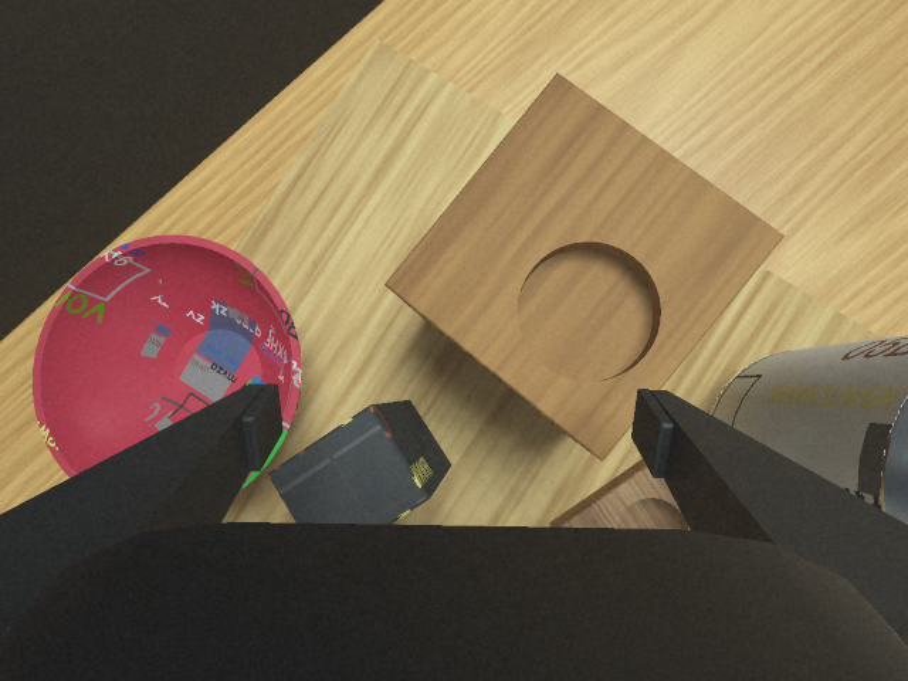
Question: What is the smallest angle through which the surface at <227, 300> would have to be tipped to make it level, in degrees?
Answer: 48°

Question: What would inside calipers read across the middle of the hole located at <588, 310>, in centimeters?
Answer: 3.7 cm

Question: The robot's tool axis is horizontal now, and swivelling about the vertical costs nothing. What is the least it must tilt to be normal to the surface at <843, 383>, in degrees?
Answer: 0°

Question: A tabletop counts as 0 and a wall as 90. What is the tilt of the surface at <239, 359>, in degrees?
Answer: 0°

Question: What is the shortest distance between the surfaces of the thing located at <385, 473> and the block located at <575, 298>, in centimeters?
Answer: 2.9 cm

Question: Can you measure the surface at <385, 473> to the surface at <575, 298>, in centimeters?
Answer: 7.2 cm

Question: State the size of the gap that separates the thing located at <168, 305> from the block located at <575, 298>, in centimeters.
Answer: 3.9 cm

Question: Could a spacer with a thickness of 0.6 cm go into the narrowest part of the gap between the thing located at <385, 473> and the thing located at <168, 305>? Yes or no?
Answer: yes

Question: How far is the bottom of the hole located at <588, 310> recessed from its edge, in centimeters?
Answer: 0.8 cm

